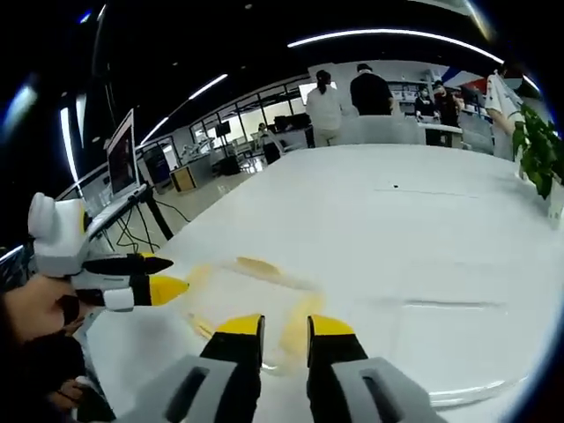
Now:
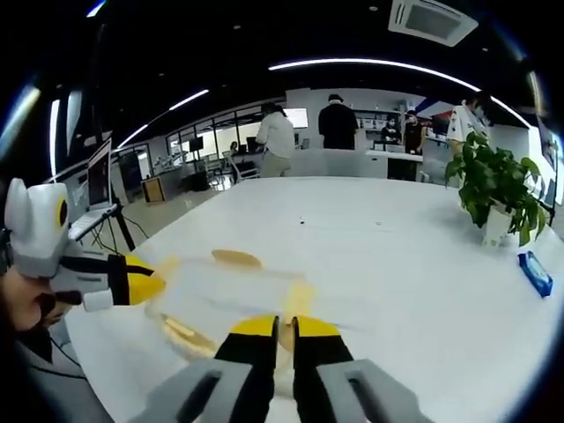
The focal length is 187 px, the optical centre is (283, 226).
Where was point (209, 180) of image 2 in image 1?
[240, 163]
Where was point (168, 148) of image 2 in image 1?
[193, 138]
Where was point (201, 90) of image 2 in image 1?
[219, 75]
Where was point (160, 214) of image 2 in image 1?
[194, 201]
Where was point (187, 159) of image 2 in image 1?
[214, 145]
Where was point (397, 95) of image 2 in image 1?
[421, 65]
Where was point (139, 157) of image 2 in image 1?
[164, 150]
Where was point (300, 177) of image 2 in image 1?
[353, 145]
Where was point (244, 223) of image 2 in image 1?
[319, 190]
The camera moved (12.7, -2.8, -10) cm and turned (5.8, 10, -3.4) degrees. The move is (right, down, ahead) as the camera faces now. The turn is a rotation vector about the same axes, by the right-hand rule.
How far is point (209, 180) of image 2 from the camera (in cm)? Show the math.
Same point in image 1: (240, 163)
Lens distortion: too large to triangulate
Depth by eye ~ 406.6 cm
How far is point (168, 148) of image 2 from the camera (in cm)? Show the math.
Same point in image 1: (193, 138)
Lens distortion: too large to triangulate
Depth by eye ~ 437.0 cm
